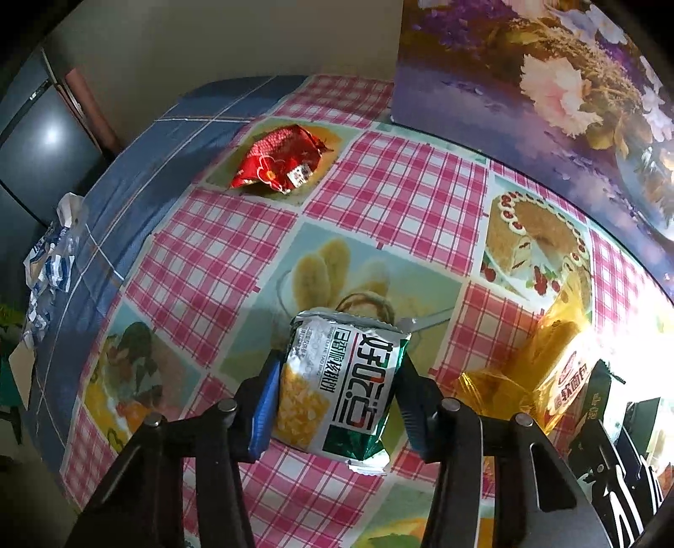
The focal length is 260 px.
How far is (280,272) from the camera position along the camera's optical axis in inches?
6.48

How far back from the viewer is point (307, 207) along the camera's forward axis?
183 millimetres

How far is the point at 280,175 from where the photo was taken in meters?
0.17

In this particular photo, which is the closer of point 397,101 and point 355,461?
point 355,461

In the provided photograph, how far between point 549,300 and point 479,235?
0.07 metres

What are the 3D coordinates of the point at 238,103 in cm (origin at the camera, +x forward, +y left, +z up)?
(28.0, 13.9, 26.6)

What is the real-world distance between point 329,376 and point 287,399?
0.02m

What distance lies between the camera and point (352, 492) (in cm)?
11.0

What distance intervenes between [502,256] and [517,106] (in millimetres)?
143

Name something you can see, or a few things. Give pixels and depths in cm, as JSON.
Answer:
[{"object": "red packet", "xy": [278, 162], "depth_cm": 16.8}, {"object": "checked tablecloth", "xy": [395, 186], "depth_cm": 18.4}]

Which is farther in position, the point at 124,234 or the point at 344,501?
the point at 124,234

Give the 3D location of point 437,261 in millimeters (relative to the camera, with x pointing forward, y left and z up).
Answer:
(157, -65, 18)

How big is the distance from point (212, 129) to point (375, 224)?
260 mm

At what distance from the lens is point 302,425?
93 millimetres

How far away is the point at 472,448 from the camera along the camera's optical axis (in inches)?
2.07

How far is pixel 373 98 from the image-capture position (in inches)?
9.66

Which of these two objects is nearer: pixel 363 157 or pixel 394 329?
pixel 394 329

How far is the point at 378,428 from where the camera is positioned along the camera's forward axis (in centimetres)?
9.2
